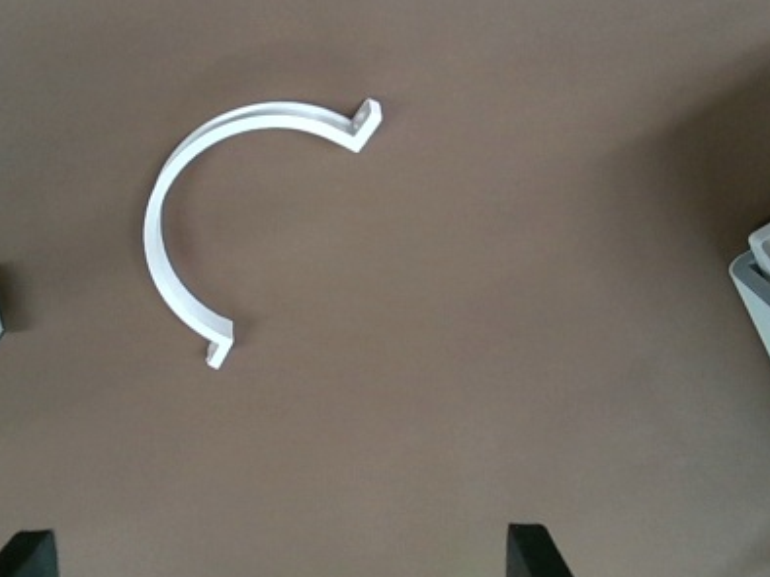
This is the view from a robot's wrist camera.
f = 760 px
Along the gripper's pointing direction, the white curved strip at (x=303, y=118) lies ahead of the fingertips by 11.1 inches.
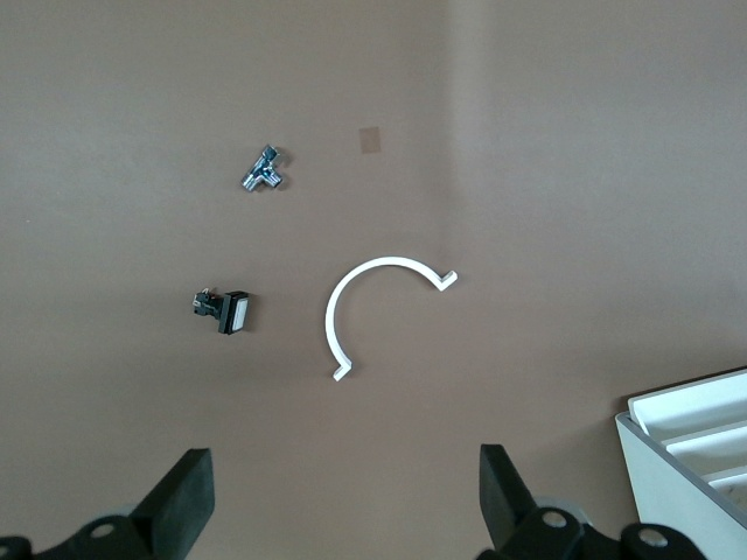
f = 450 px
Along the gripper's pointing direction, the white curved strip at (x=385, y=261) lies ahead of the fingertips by 15.8 inches.
